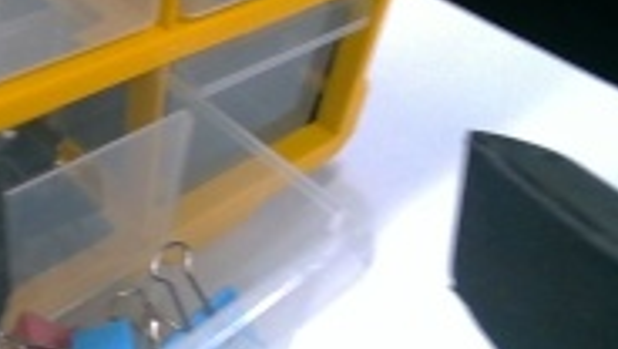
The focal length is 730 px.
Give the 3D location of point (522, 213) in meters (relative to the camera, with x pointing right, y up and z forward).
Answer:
(0.025, -0.004, 0.095)

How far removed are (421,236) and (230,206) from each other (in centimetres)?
15.1

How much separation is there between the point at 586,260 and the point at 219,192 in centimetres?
17.3

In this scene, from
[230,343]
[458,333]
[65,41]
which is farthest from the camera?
[458,333]

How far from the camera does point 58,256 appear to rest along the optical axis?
24.0 cm

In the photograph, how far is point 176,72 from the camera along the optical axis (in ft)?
0.820

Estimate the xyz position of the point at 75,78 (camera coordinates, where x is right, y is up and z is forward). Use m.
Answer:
(-0.071, 0.029, 0.213)

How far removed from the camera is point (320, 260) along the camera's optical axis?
0.202 meters

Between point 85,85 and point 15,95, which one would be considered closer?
point 15,95

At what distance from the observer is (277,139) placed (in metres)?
0.362

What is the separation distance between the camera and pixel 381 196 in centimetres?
39.0

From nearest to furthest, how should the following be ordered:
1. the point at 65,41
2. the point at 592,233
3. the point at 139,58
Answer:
the point at 592,233 → the point at 65,41 → the point at 139,58

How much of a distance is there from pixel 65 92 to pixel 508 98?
33.8 centimetres

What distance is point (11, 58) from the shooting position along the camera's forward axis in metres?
0.194

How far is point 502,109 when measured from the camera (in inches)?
18.78

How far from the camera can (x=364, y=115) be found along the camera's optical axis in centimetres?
43.9

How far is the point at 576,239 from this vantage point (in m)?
0.087

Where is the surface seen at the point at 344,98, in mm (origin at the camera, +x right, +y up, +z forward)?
(16, 37, 367)

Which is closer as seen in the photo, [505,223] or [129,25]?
[505,223]

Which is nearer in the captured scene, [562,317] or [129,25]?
[562,317]

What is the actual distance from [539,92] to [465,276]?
0.417 metres

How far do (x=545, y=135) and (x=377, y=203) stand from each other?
138 millimetres

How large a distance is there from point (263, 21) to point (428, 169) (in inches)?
6.64
